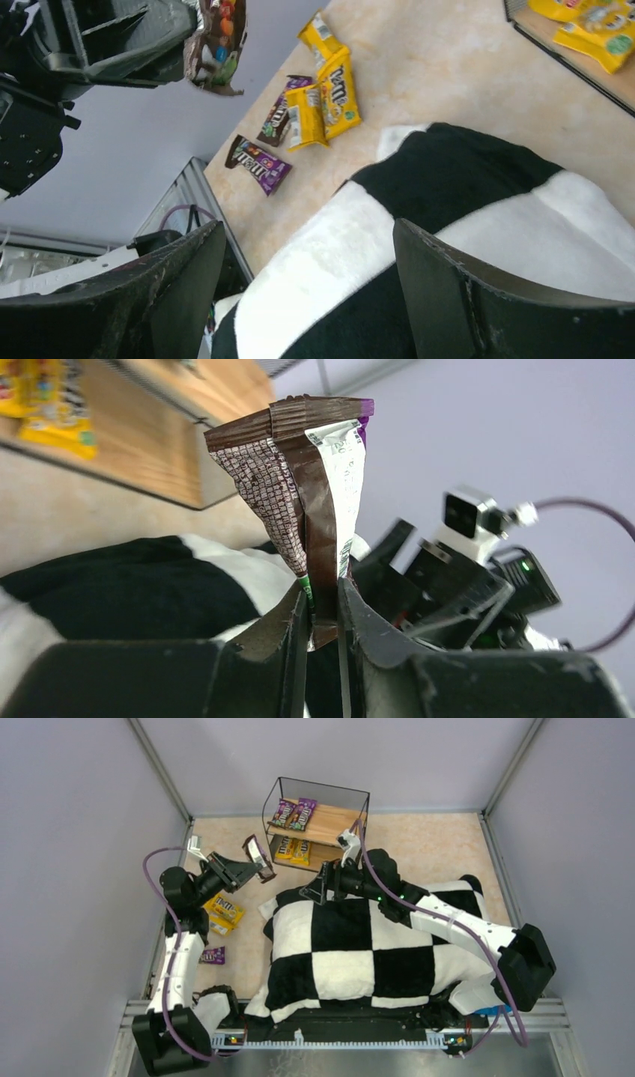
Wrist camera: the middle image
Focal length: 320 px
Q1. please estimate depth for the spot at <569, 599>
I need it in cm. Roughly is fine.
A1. Depth: 77 centimetres.

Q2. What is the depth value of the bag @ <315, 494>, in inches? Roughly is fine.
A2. It's 5 inches away.

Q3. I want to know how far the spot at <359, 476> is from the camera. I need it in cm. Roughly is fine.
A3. Roughly 12 centimetres.

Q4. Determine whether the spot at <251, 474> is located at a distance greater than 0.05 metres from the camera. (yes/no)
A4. yes

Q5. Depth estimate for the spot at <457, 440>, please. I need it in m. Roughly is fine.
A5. It's roughly 0.85 metres from the lens.

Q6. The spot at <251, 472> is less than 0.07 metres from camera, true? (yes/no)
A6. no

